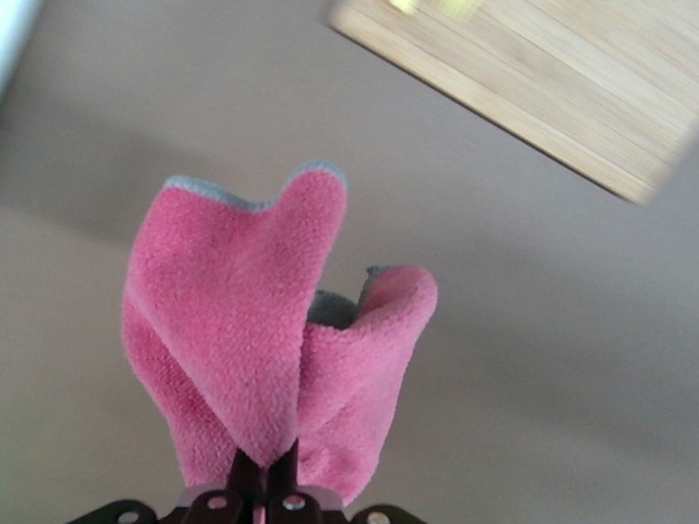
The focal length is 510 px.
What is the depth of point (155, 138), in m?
0.44
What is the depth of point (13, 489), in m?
0.58
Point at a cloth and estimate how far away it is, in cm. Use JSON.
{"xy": [253, 360], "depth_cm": 13.6}
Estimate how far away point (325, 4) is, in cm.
40.3
